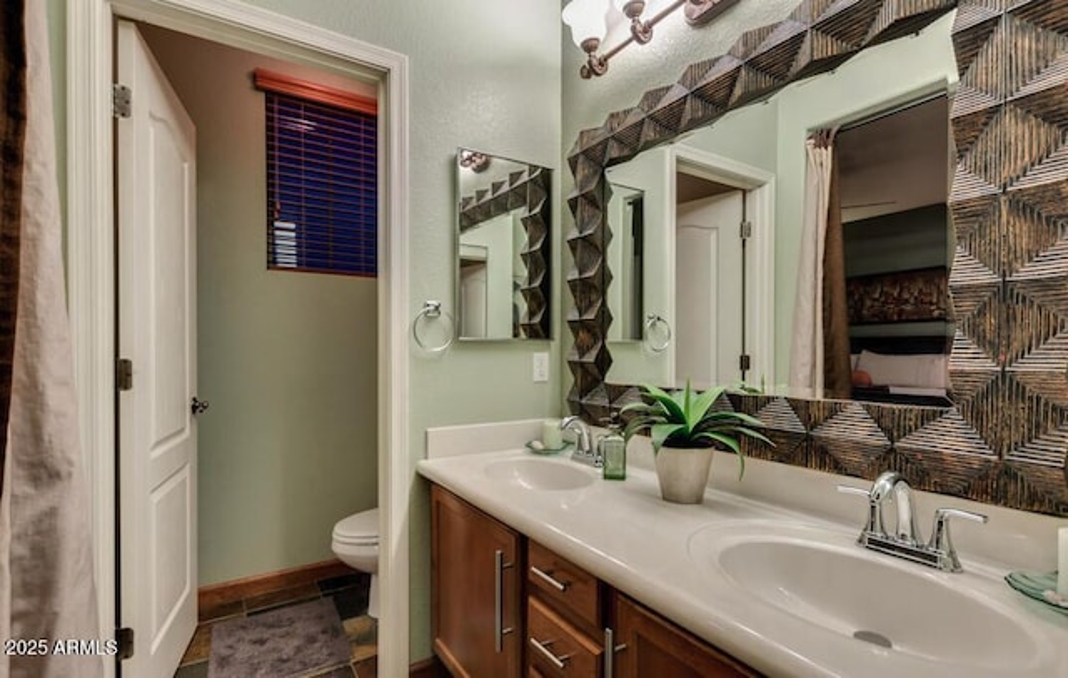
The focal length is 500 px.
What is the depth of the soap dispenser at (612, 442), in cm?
142.3
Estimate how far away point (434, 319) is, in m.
1.660
